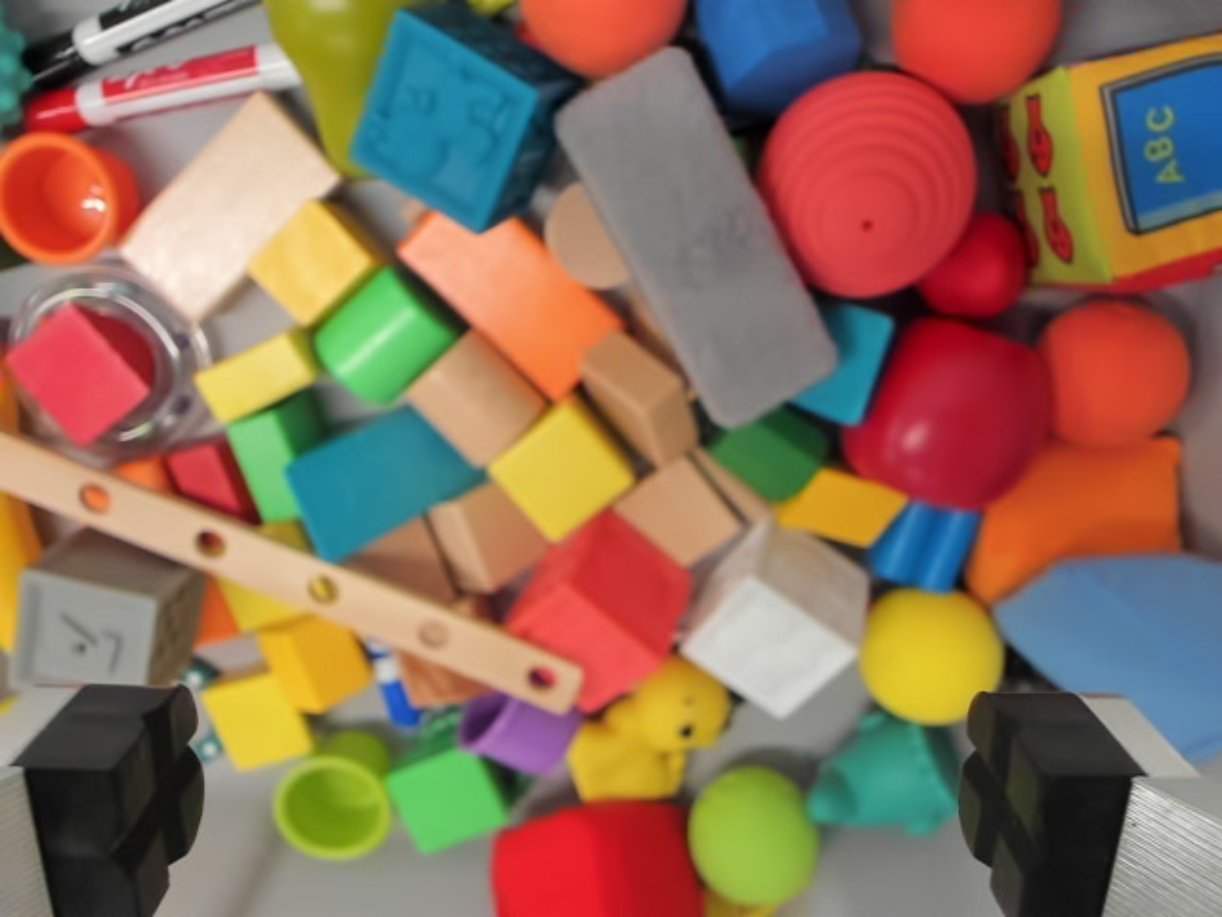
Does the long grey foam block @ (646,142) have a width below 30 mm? no
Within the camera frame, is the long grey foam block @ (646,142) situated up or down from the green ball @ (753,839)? up
